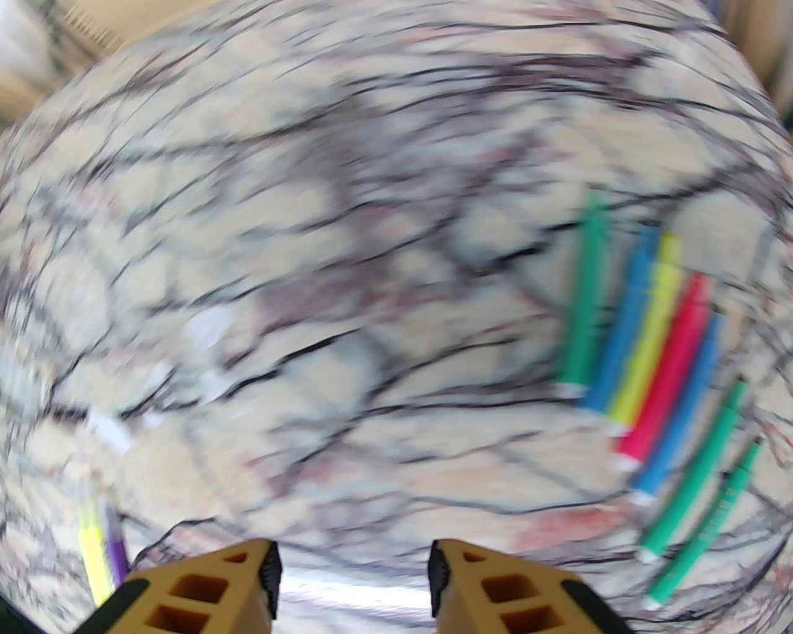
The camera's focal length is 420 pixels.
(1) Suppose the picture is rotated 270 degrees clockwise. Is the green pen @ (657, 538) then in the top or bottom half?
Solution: Top.
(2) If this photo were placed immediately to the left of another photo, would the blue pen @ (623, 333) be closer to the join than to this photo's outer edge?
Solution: Yes.
